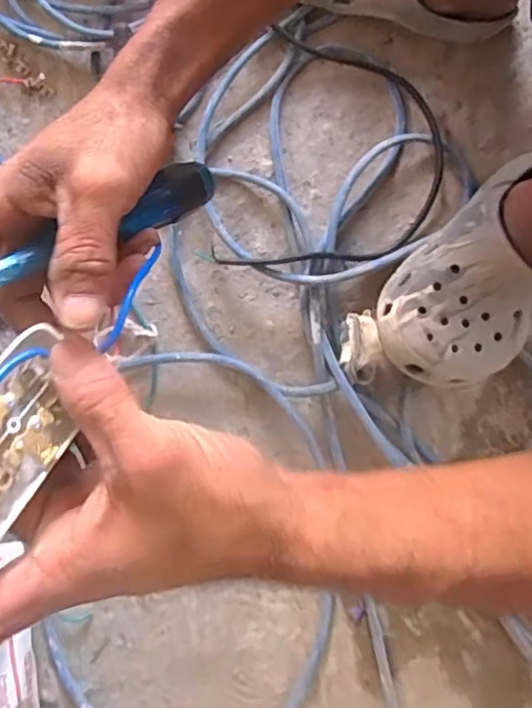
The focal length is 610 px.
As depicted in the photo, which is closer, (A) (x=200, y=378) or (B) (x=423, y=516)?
(B) (x=423, y=516)

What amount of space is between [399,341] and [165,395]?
209mm

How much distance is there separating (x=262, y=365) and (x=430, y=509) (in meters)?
0.318

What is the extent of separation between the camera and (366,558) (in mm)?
266

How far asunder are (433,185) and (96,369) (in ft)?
1.489

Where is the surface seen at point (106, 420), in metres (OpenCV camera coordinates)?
(-0.060, 0.022, 0.230)

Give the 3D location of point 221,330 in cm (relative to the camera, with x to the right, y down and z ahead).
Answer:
(-4.4, -2.7, 58.7)

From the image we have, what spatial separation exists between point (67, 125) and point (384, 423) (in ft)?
1.431

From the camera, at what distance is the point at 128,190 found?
0.239m

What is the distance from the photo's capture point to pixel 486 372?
585 mm

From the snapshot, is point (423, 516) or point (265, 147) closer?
point (423, 516)

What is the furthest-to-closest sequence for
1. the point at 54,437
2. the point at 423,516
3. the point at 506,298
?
the point at 506,298
the point at 423,516
the point at 54,437

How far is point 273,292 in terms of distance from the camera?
595 millimetres

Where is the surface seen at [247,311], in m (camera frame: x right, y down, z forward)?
(-0.020, -0.045, 0.591)

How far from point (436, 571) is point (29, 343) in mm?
178

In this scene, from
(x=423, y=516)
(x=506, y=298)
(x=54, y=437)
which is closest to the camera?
(x=54, y=437)

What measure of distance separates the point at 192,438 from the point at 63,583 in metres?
0.066

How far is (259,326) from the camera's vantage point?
0.591 meters

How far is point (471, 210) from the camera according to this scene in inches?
22.24

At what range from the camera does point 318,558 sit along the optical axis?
0.259 metres

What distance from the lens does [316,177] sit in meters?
0.590

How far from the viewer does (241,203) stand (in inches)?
22.83
